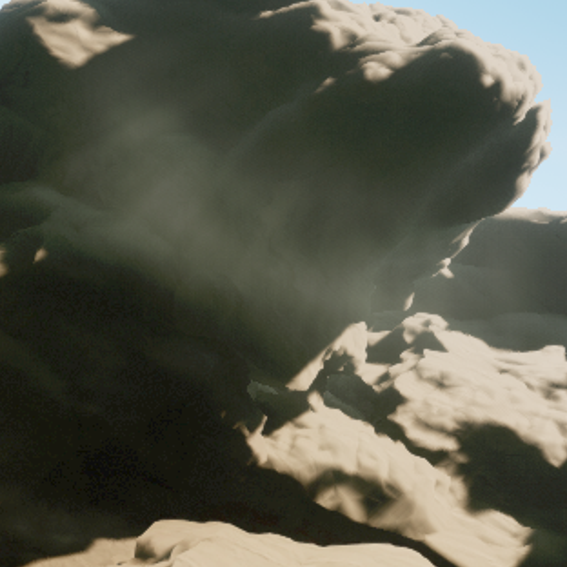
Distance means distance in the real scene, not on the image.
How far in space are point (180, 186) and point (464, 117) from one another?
1924cm

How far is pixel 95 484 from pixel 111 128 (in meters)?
26.0

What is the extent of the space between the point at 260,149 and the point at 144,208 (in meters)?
9.34

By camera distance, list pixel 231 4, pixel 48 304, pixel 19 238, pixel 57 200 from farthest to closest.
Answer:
pixel 231 4, pixel 57 200, pixel 19 238, pixel 48 304

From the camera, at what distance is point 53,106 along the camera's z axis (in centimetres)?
4442

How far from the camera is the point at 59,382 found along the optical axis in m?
29.6

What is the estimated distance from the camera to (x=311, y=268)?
133 feet

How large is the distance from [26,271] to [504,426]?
34.8m

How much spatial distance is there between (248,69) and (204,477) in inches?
1212

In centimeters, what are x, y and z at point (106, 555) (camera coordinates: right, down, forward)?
(-945, 1439, 2838)

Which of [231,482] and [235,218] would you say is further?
[235,218]

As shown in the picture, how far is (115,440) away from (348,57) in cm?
3151

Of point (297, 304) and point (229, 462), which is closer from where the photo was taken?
point (229, 462)

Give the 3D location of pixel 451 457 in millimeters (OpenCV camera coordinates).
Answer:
(12192, 12770, 41625)

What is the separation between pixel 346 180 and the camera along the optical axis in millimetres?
40201

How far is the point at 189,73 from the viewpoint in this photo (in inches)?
1859

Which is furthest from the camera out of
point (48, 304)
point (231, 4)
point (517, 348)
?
point (517, 348)

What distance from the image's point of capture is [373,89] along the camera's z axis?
41.4 m

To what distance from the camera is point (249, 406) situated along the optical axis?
36.6 m

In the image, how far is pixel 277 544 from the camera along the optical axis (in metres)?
23.7

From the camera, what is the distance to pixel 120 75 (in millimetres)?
44999

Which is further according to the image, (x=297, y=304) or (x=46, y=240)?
(x=297, y=304)

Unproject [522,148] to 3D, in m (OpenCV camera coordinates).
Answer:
(16.90, -9.18, 45.20)
